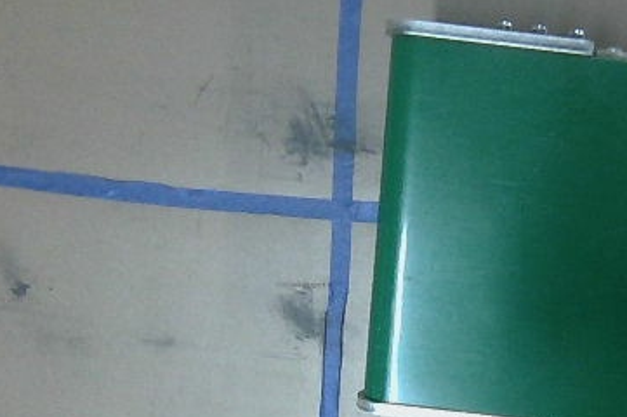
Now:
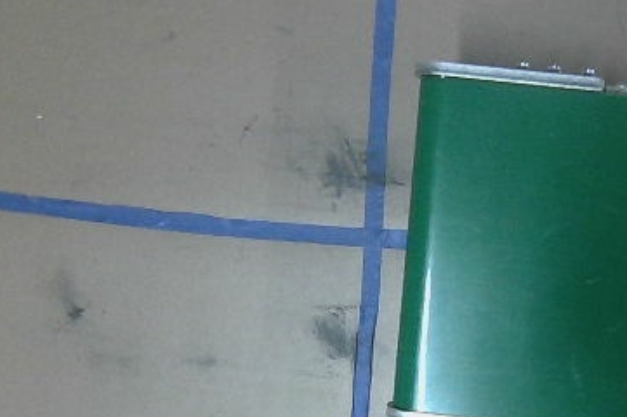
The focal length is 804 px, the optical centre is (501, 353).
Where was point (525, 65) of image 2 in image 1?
[507, 24]
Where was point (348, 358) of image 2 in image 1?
[316, 339]
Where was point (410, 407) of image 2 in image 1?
[382, 398]
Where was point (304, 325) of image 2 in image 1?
[269, 304]
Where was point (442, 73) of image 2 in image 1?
[415, 33]
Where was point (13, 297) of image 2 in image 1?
out of view
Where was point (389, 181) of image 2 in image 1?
[359, 149]
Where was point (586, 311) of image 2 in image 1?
[571, 297]
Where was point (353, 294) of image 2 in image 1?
[321, 271]
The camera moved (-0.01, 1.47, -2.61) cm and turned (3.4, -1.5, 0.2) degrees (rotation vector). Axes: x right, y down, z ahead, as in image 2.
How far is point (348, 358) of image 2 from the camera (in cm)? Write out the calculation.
Same point in image 1: (316, 339)
Lens distortion: small
Corrected for the turn = (316, 339) rotated by (-3.4, 1.5, -0.2) degrees = (338, 387)
Disparity in y = 387 - 358 = 29 px
Pixels from centre = 387 - 353 = 34 px
Depth = (focal length * move down - pixels from centre * move ahead) / disparity = (804 * 1.47 - 34 * (-2.61)) / 29 = (1181.88 - (-88.74)) / 29 = 1270.62 / 29 = 43.8 cm
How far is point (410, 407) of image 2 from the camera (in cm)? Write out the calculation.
Same point in image 1: (382, 398)
Lens distortion: small
Corrected for the turn = (382, 398) rotated by (-3.4, 1.5, -0.2) degrees = (403, 446)
Disparity in y = 446 - 407 = 39 px
Pixels from centre = 446 - 353 = 93 px
Depth = (focal length * move down - pixels from centre * move ahead) / disparity = (804 * 1.47 - 93 * (-2.61)) / 39 = (1181.88 - (-242.73)) / 39 = 1424.61 / 39 = 36.5 cm
